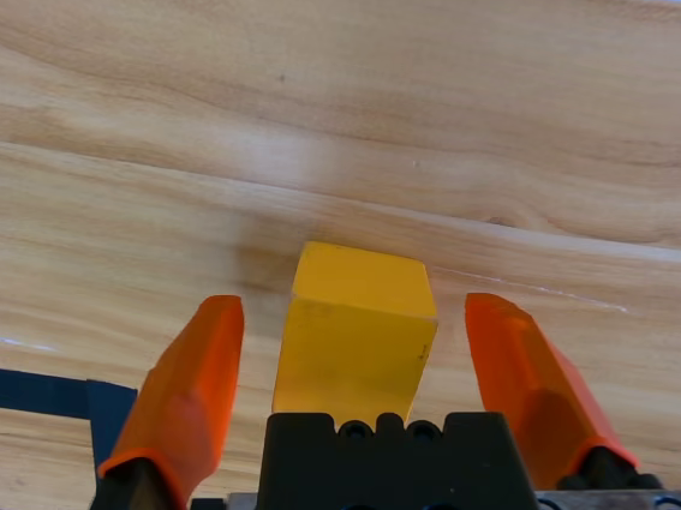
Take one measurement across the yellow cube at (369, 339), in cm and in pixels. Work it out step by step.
Real size ≈ 3.6 cm
Endpoints: (286, 324), (428, 351)
Apparent size = √((428 − 286)² + (351 − 324)²) = 145 px
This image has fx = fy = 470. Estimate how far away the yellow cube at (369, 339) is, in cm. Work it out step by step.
Depth = focal length × real size ÷ apparent size = 470 × 3.6 ÷ 145 = 11.7 cm
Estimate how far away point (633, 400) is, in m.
0.175
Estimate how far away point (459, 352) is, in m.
0.168
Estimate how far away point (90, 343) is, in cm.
17.2
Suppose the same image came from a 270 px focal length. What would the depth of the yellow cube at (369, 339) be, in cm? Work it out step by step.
Depth = focal length × real size ÷ apparent size = 270 × 3.6 ÷ 145 = 6.7 cm
